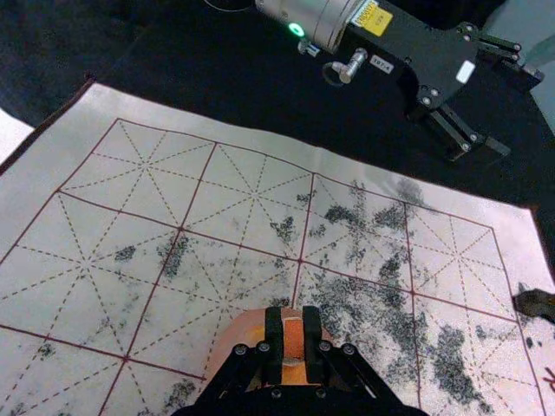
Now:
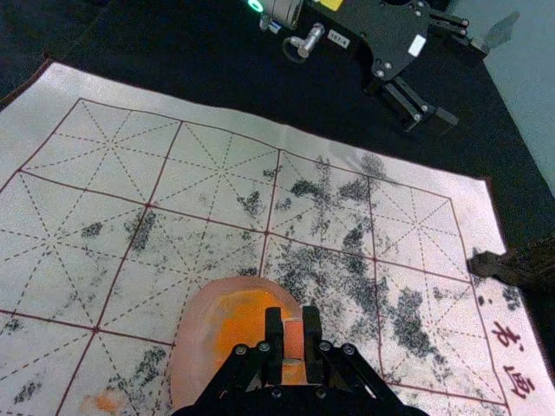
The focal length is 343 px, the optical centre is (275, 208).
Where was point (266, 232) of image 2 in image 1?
[300, 260]
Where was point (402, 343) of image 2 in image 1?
[444, 387]
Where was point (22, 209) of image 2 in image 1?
[59, 230]
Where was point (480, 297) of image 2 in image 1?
[529, 339]
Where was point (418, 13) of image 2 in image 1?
[466, 38]
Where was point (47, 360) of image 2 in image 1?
[77, 390]
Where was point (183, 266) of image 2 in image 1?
[215, 294]
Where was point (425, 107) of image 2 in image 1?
[474, 137]
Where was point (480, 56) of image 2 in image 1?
[533, 83]
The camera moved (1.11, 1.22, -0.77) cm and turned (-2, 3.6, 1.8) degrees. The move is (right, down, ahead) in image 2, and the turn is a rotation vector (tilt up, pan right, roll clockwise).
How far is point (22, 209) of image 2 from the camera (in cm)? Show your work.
Match in image 1: (59, 230)
Lens distortion: small
Without the rotation = (59, 230) rotated by (2, -3.6, -1.8) degrees = (29, 226)
Shift in y = 226 - 209 = 17 px
Pixels from centre = 226 - 208 = 18 px
Depth = (focal length * move down - pixels from centre * move ahead) / shift = (343 * 1.22 - 18 * (-0.77)) / 17 = (418.46 - (-13.86)) / 17 = 432.32 / 17 = 25.4 cm
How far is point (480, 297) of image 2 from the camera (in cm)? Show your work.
Match in image 1: (529, 339)
Lens distortion: small
Without the rotation = (529, 339) rotated by (2, -3.6, -1.8) degrees = (498, 313)
Shift in x = 498 - 480 = 18 px
Pixels from centre = 498 - 275 = 223 px
Depth = (focal length * move right - pixels from centre * move ahead) / shift = (343 * 1.11 - 223 * (-0.77)) / 18 = (380.73 - (-171.71)) / 18 = 552.44 / 18 = 30.7 cm
